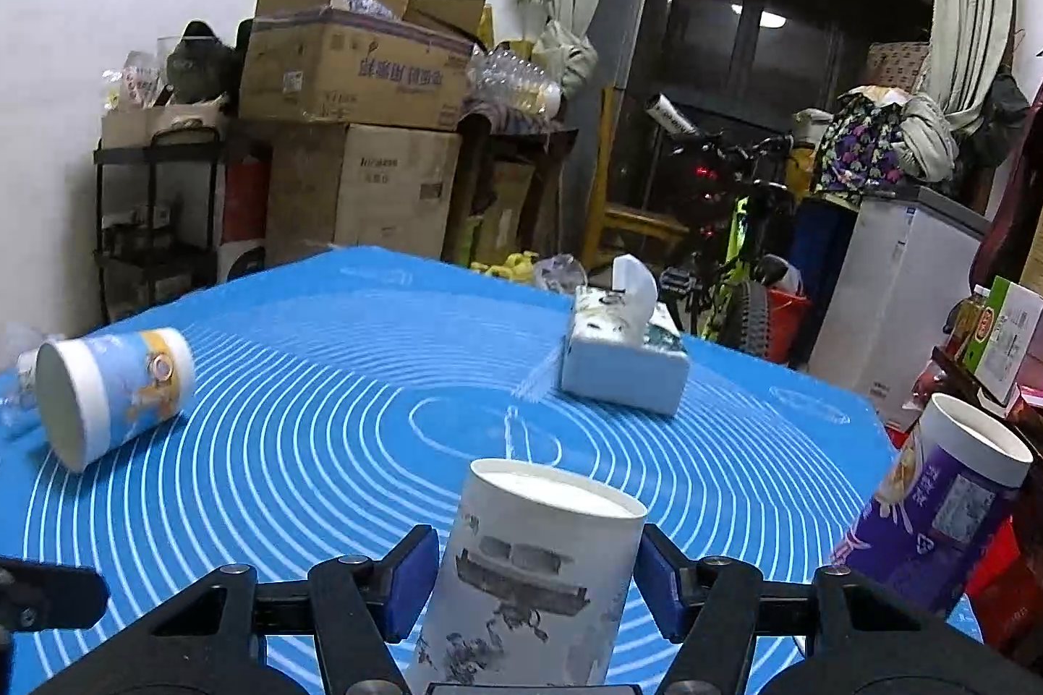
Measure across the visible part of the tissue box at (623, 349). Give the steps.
Physical size ≈ 9.1 cm
Opposite edges: (566, 337), (689, 364)
Size in the image = √((689 - 566)² + (364 - 337)²) = 126 px
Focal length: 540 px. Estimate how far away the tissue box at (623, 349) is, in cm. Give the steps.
Distance = focal length · physical size / size in the image = 540 · 9.1 / 126 = 39.0 cm
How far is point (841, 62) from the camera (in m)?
2.134
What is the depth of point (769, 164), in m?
1.341
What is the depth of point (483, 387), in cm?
38.1
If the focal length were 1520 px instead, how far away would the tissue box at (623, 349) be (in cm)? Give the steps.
Distance = focal length · physical size / size in the image = 1520 · 9.1 / 126 = 109.8 cm
